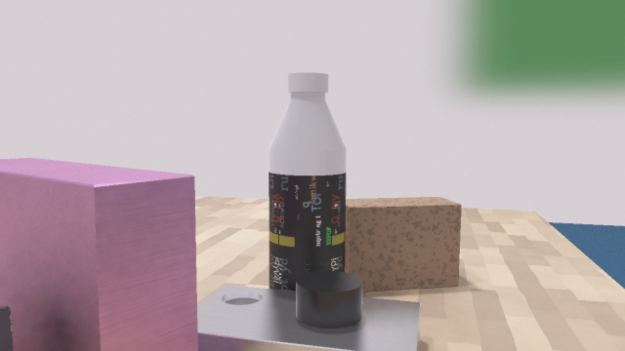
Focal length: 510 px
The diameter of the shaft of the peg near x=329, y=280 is 4.0 centimeters.
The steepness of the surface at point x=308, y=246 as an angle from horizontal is 90°.
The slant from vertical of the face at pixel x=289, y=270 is 0°.
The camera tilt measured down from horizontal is 6°.
